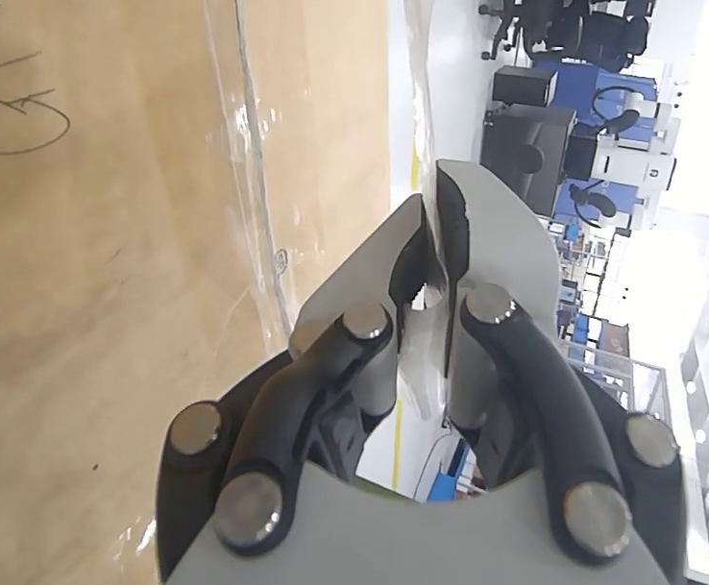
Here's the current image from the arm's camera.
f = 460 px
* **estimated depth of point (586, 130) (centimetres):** 363.3
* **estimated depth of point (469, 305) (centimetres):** 8.4
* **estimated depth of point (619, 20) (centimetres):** 281.4
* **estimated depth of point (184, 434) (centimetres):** 7.8
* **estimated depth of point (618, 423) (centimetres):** 7.1
